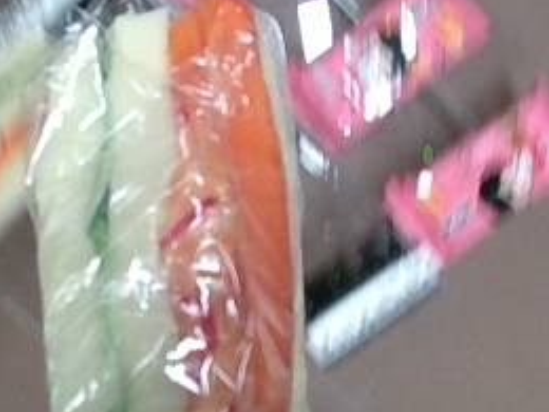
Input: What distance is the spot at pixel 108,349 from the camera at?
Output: ~5.0 in
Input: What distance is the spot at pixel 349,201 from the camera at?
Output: ~21.2 in
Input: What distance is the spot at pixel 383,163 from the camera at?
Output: ~21.1 in
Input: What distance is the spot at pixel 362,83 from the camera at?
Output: ~18.1 in
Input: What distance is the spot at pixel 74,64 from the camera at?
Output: ~5.7 in
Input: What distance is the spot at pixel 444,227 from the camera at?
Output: ~19.1 in
